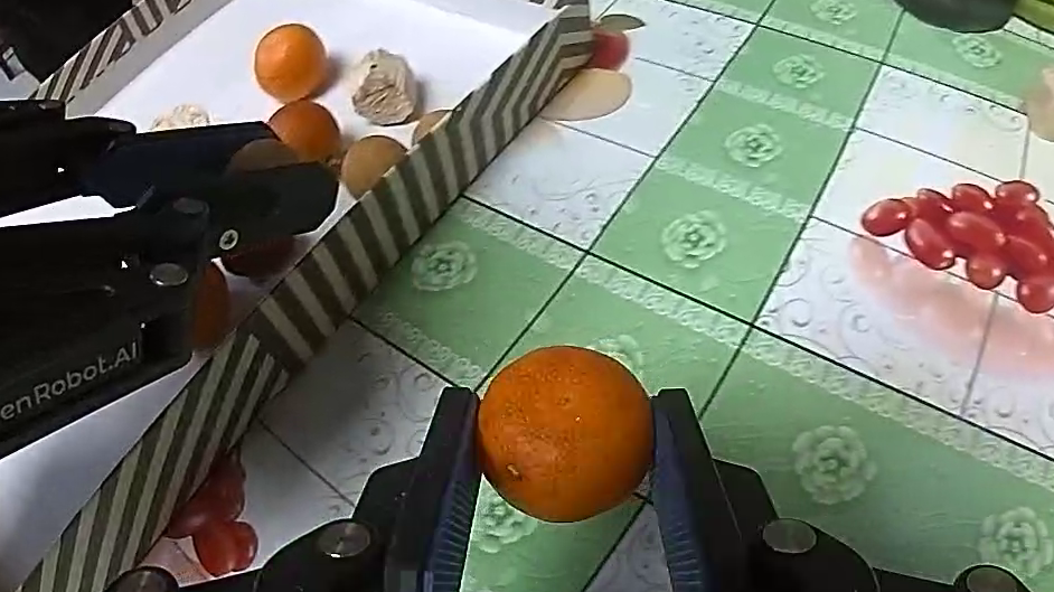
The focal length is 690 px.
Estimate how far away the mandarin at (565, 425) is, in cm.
11.2
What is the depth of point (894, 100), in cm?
24.5
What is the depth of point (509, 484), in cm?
10.6
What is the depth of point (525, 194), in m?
0.241
